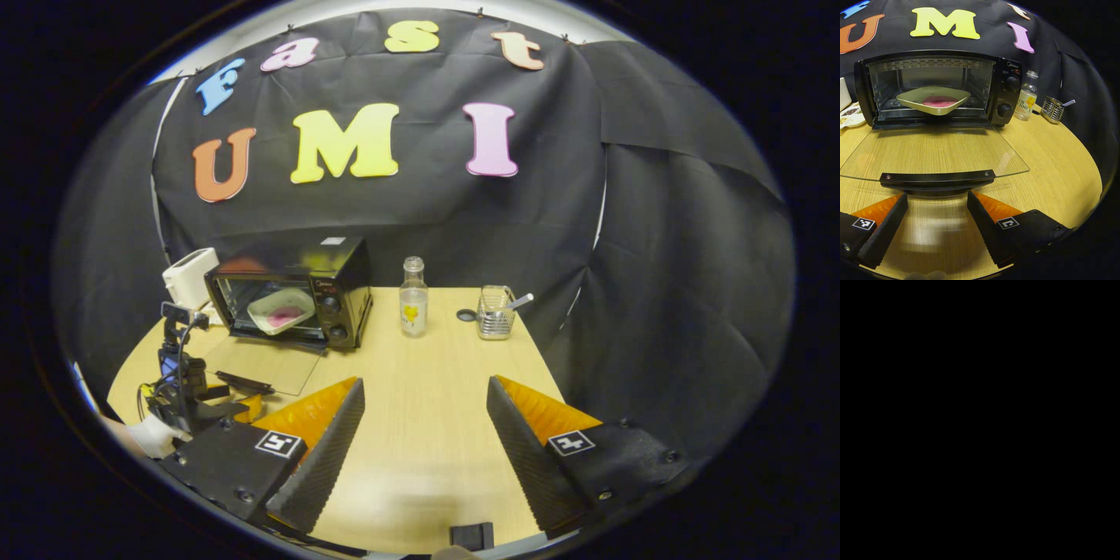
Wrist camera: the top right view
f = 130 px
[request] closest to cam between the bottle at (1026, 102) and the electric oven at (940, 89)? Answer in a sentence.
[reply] Of the bottle at (1026, 102) and the electric oven at (940, 89), the shallower in depth is the electric oven.
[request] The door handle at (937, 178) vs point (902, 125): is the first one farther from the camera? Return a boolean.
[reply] false
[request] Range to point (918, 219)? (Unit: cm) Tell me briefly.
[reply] The camera is separated from point (918, 219) by 10.8 cm.
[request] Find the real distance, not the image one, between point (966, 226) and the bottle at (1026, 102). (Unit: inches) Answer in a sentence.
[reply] A string stretched from point (966, 226) to the bottle at (1026, 102) would measure 14.3 in.
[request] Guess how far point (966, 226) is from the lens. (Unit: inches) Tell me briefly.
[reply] From the lens, point (966, 226) is about 4.7 in away.
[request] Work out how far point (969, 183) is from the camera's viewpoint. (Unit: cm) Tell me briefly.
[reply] Point (969, 183) is at a depth of 14.0 cm.
